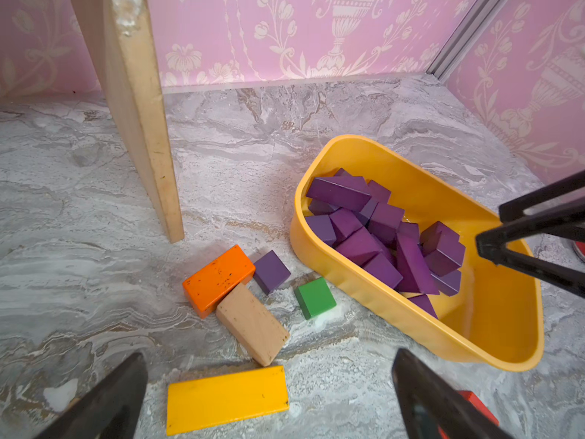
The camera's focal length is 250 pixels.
Compared with the spot now at the image centre, does the bin seen at 497,329 slip out of the picture earlier or later when the camera turns right? later
In photo terms, if a rope tied to the bin seen at 497,329 is pulled leftwards, does the bin seen at 497,329 move away from the centre or toward the centre? toward the centre
